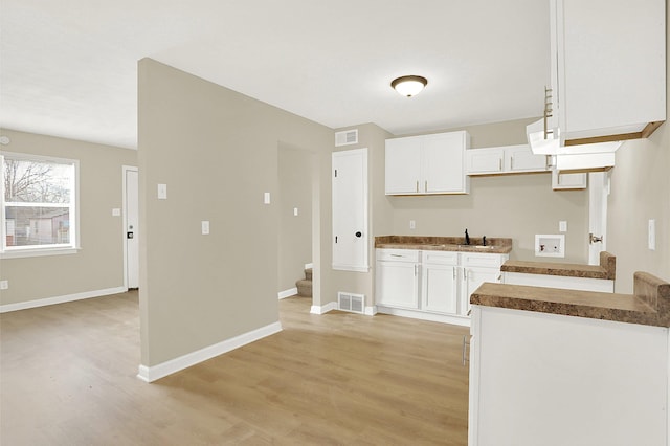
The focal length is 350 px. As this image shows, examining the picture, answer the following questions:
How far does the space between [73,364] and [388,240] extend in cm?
367

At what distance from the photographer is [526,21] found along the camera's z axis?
2.17 m

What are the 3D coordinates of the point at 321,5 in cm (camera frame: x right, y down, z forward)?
(-8, -126, 205)

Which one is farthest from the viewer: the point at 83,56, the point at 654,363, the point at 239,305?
the point at 239,305

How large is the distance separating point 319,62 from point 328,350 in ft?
8.26

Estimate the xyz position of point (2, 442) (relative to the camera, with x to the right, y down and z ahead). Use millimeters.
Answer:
(-1832, 1209, 1947)

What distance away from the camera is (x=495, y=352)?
1361 millimetres

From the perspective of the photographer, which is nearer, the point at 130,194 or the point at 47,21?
the point at 47,21

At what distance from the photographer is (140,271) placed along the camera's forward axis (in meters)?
2.69

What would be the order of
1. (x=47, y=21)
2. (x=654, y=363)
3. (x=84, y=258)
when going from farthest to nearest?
(x=84, y=258)
(x=47, y=21)
(x=654, y=363)

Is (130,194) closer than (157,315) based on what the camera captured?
No

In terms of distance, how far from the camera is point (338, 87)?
3.29 m

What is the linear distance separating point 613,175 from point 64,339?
5011mm

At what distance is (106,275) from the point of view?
18.7ft

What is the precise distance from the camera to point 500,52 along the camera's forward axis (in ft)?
8.49

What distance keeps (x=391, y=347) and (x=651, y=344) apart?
2.46 metres

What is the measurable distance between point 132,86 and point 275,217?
1.81 m

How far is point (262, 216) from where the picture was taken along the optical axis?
12.0 ft

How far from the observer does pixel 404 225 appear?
5.01 metres

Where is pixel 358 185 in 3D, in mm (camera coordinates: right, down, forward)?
(305, -481, 4570)

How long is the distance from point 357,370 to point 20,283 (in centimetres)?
482

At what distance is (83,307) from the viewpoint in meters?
4.93

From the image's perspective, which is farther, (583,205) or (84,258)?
(84,258)
